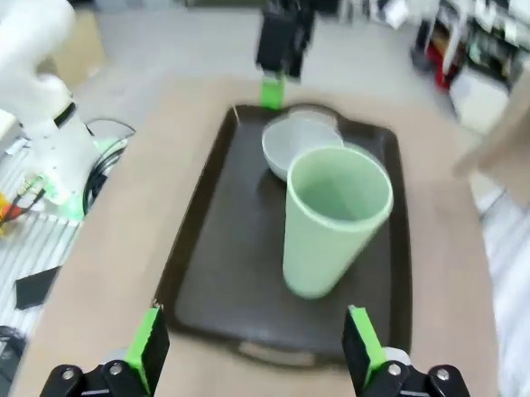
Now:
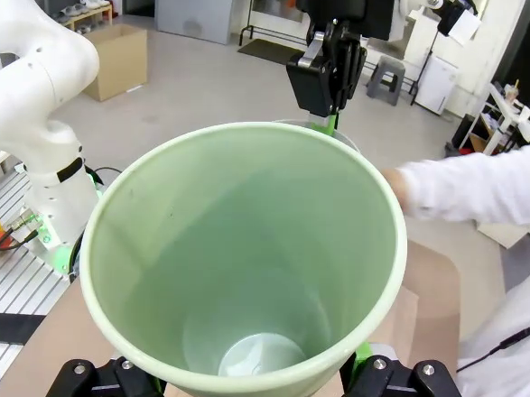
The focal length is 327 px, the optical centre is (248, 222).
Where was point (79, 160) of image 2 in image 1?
[73, 105]
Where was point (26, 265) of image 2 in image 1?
[40, 227]
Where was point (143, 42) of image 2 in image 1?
[92, 24]
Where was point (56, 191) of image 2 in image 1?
[56, 140]
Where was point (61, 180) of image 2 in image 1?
[59, 126]
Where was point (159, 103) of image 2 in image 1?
[122, 76]
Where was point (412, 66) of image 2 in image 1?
out of view
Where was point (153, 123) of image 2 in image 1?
[122, 95]
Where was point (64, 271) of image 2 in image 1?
[79, 217]
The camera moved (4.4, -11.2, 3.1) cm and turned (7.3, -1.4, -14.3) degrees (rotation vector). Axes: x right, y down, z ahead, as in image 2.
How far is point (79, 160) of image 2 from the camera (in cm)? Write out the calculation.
Same point in image 1: (73, 105)
Lens distortion: too large to triangulate
Depth by eye ≈ 52.9 cm
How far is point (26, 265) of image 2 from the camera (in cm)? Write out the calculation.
Same point in image 1: (40, 227)
Lens distortion: too large to triangulate
Depth by eye ≈ 57.7 cm
